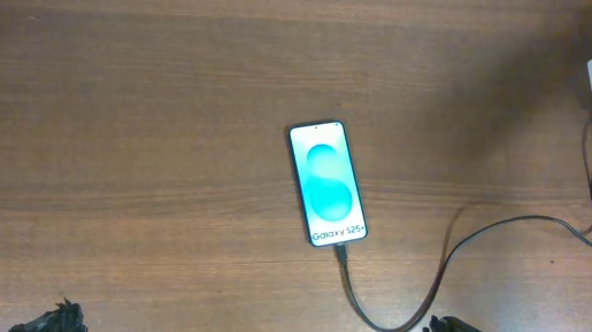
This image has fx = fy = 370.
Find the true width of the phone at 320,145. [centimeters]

Roughly 7.7 cm.

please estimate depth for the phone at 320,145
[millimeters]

Roughly 492 mm.

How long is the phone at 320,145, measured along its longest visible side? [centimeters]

Roughly 16.0 cm.

